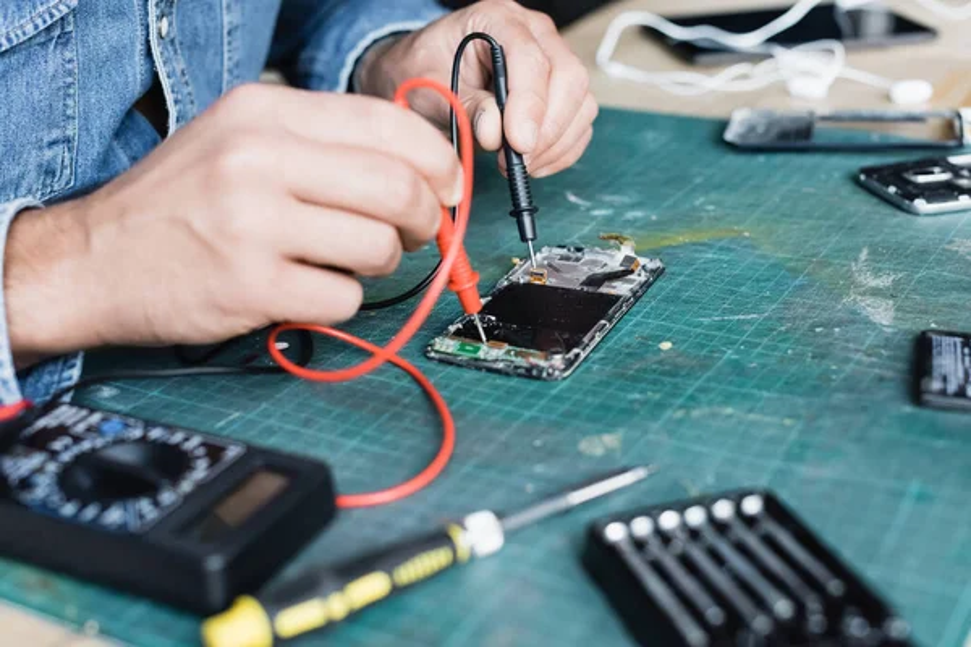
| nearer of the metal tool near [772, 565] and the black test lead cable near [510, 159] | The metal tool |
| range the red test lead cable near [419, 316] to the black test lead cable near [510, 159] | 14.0 centimetres |
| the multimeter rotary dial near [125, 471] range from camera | 53.8 centimetres |
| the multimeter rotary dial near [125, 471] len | 4.7 centimetres |
